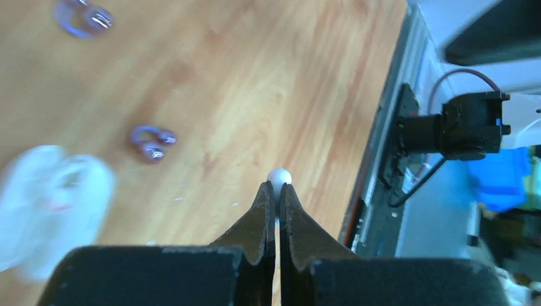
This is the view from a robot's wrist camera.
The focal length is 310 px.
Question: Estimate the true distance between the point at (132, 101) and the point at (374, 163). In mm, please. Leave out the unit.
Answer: 348

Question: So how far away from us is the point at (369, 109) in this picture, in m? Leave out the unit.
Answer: 0.446

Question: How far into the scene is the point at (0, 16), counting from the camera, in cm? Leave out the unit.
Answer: 16.7

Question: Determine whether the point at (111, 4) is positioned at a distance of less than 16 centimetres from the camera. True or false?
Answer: False

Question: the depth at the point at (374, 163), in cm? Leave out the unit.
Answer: 44.9

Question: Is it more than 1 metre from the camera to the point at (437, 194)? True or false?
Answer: False

